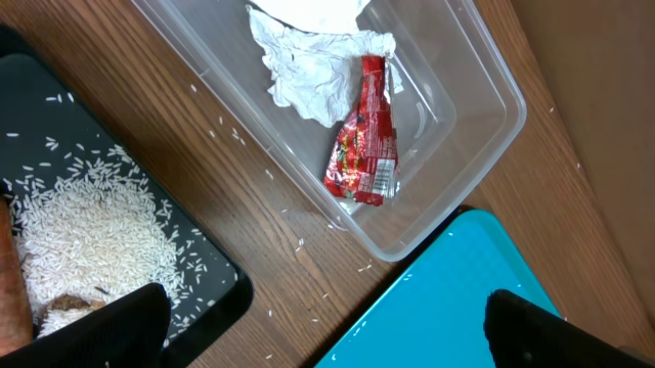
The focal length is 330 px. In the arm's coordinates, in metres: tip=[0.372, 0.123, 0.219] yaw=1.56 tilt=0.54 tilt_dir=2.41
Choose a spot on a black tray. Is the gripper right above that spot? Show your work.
Black tray: at (37, 118)
Going straight down, the gripper lands at: (236, 207)
Offset right in the image ≈ -0.144 m
Offset up in the image ≈ 0.072 m
Image right, in the arm's axes = (cos(yaw), sin(yaw)) = (cos(1.56), sin(1.56)) = (0.011, 1.000)
Image up, in the arm's axes = (-sin(yaw), cos(yaw)) = (-1.000, 0.011)
Move = offset right × image right + offset up × image up = -0.144 × (0.011, 1.000) + 0.072 × (-1.000, 0.011) = (-0.074, -0.143) m
Goal = tip + move = (0.372, 0.123) + (-0.074, -0.143) = (0.298, -0.020) m
Distance to move = √((-0.074)² + (-0.143)²) = 0.161 m
Lined up (within 0.02 m)? 0.161 ≥ 0.02, so no
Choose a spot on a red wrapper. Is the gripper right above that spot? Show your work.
Red wrapper: at (362, 165)
Going straight down, the gripper lands at: (236, 207)
Offset right in the image ≈ 0.113 m
Offset up in the image ≈ 0.040 m
Image right, in the arm's axes = (cos(yaw), sin(yaw)) = (cos(1.56), sin(1.56)) = (0.011, 1.000)
Image up, in the arm's axes = (-sin(yaw), cos(yaw)) = (-1.000, 0.011)
Move = offset right × image right + offset up × image up = 0.113 × (0.011, 1.000) + 0.040 × (-1.000, 0.011) = (-0.039, 0.113) m
Goal = tip + move = (0.372, 0.123) + (-0.039, 0.113) = (0.333, 0.236) m
Distance to move = √((-0.039)² + 0.113²) = 0.120 m
Lined up (within 0.02 m)? 0.120 ≥ 0.02, so no
